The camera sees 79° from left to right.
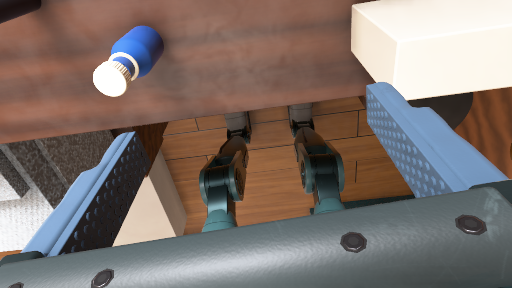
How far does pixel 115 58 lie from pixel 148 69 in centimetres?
3.7

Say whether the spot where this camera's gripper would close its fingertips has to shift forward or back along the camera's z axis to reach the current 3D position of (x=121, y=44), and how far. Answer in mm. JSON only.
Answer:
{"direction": "forward", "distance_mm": 140}

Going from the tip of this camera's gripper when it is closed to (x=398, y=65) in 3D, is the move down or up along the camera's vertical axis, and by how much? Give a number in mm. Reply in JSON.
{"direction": "up", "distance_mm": 50}

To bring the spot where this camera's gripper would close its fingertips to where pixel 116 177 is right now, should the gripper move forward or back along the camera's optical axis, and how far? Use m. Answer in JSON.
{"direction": "back", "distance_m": 0.024}

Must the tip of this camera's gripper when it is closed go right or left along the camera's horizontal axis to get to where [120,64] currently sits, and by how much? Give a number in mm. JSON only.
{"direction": "left", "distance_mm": 112}

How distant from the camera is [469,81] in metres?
0.237

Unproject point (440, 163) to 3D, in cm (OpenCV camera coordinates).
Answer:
(5.3, 0.6, 8.9)

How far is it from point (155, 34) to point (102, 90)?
0.101 m

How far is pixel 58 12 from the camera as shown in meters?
0.331

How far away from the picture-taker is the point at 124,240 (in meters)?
1.433

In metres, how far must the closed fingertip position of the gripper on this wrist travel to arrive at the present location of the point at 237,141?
0.901

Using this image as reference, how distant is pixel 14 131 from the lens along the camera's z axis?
0.416 meters

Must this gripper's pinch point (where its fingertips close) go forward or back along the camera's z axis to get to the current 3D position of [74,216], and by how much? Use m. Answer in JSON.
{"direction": "back", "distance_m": 0.047}

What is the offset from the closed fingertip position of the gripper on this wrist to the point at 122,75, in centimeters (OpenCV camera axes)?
(-10.8, -4.8, 10.6)

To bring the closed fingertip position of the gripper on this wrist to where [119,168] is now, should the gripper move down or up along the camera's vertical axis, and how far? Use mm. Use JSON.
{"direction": "down", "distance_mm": 19}

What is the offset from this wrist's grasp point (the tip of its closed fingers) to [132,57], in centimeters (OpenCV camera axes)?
(-11.0, -7.0, 13.1)

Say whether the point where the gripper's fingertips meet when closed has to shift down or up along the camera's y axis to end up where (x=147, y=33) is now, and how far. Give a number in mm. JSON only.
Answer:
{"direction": "up", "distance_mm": 106}

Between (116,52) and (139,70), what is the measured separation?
0.98 inches

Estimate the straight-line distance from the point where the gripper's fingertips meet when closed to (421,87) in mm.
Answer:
161

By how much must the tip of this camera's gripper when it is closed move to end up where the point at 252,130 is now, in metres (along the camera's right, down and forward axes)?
(-0.012, -0.048, 1.154)
